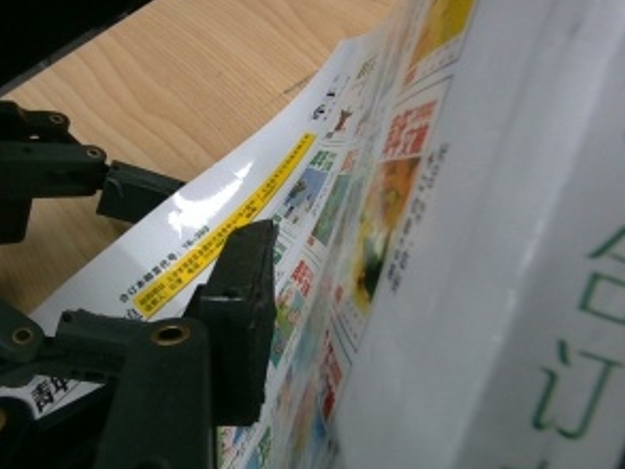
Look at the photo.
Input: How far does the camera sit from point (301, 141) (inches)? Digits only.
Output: 8.3
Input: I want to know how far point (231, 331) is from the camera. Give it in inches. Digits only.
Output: 3.3
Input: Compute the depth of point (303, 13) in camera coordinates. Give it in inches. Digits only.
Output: 10.7
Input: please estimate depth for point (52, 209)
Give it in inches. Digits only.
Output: 9.1
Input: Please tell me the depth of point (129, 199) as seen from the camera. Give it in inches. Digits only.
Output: 7.3
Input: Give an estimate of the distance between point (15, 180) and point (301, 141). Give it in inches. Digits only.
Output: 4.5
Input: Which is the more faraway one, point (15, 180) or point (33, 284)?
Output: point (33, 284)
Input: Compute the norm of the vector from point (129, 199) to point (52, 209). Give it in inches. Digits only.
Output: 2.9
